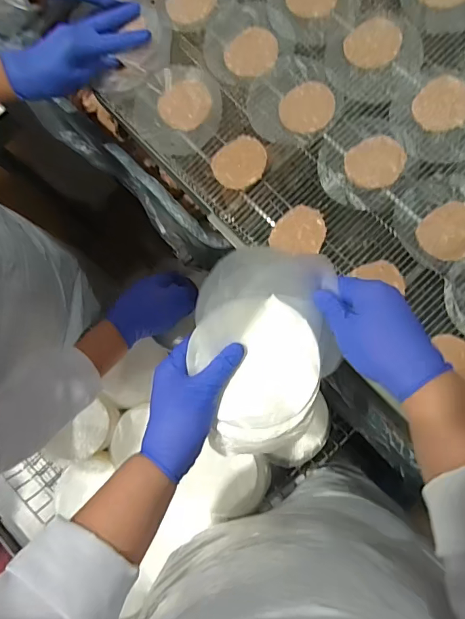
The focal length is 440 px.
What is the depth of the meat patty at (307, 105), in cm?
56.3
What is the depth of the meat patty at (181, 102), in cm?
58.0
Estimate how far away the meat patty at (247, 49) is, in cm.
58.2
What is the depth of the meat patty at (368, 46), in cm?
56.6
